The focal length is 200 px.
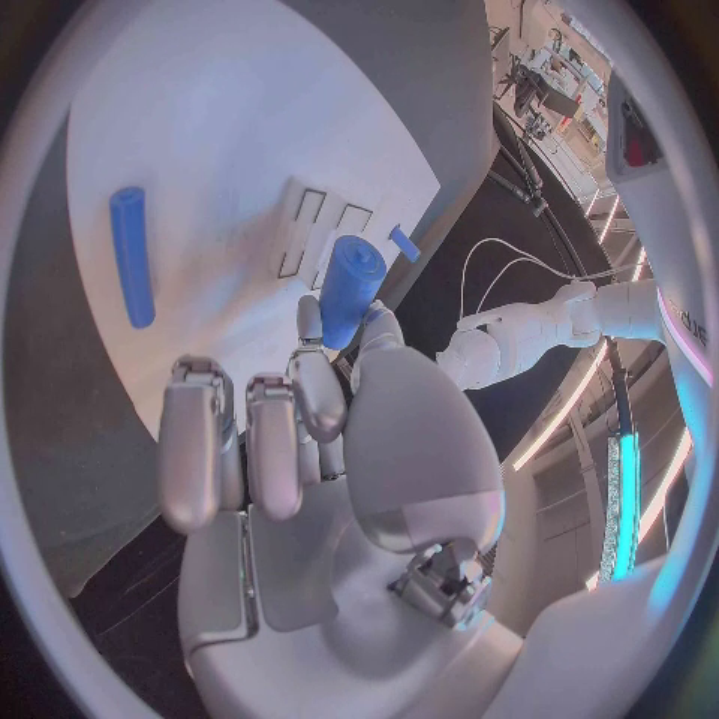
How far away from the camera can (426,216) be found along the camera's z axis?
1.050 ft

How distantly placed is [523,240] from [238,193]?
805mm

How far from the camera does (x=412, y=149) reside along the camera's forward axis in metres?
0.153

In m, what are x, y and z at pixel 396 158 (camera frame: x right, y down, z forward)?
(0.040, -0.147, 0.148)

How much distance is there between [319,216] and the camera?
120 millimetres

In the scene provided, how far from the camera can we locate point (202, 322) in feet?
0.372

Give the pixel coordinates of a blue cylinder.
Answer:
[349,289]

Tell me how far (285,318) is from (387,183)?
0.148 meters

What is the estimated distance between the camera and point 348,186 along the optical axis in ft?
0.443

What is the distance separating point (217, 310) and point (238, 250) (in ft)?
0.127

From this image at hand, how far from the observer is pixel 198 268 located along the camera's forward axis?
0.286 feet

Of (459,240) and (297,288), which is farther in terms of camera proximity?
(459,240)

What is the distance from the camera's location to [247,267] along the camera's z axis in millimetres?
117

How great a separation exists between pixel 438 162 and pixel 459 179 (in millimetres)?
160

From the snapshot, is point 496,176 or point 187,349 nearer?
point 187,349

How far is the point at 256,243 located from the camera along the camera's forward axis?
0.110 m

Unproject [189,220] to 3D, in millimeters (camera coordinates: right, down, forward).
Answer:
(-75, -51, 67)

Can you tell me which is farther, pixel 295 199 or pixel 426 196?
pixel 426 196
